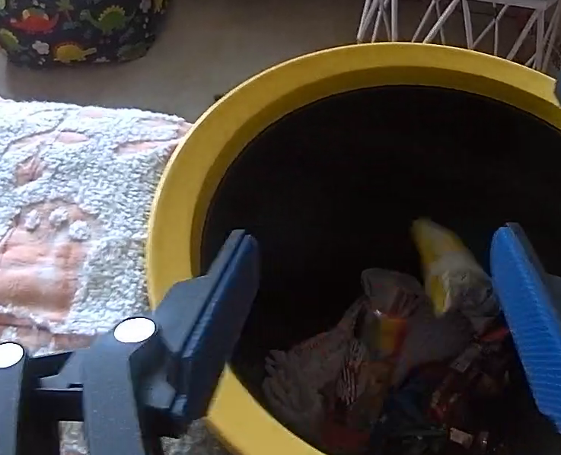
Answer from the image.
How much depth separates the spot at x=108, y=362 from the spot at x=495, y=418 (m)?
~0.251 m

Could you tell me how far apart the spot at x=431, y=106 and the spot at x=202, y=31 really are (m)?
~1.054 m

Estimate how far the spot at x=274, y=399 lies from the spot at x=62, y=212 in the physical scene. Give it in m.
~0.167 m

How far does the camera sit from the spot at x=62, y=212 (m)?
~0.226 m

